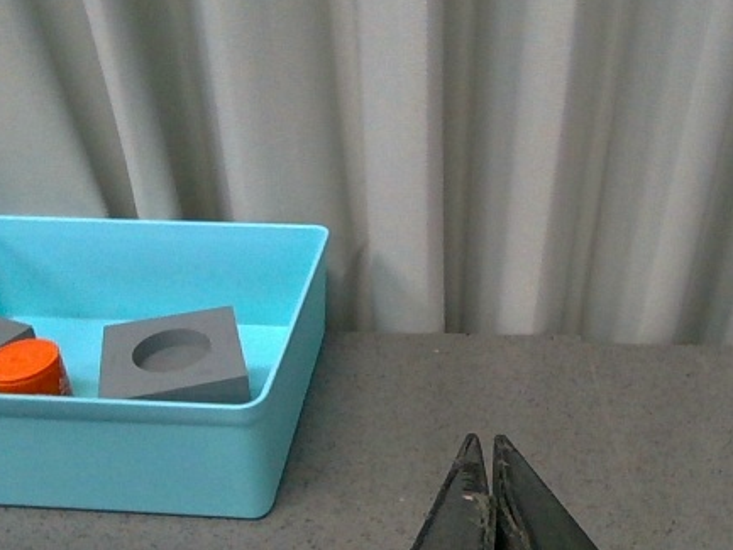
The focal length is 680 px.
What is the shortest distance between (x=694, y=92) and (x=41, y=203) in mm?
545

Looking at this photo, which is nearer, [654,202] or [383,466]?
[383,466]

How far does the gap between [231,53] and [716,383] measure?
47.1cm

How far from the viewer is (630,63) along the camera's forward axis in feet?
1.744

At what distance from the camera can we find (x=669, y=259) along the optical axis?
1.850 ft

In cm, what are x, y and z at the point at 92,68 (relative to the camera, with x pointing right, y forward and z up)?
(-22.2, 56.9, 16.8)

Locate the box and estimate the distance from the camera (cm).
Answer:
(92, 464), 41.3 cm

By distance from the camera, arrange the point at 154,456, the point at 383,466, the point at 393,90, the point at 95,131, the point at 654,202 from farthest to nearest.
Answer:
the point at 95,131 > the point at 654,202 > the point at 393,90 > the point at 383,466 > the point at 154,456

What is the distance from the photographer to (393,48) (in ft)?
1.644

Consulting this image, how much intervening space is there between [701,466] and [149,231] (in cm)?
47.8

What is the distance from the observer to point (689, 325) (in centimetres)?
61.3

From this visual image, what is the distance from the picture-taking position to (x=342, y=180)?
60.1 cm

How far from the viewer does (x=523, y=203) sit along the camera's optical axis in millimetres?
563

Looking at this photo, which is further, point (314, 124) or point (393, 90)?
point (314, 124)

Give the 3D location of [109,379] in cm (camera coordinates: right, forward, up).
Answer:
(-16.1, 43.0, -6.6)

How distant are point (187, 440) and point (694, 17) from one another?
1.497ft

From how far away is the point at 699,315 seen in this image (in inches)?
24.19

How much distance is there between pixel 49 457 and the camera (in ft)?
1.354
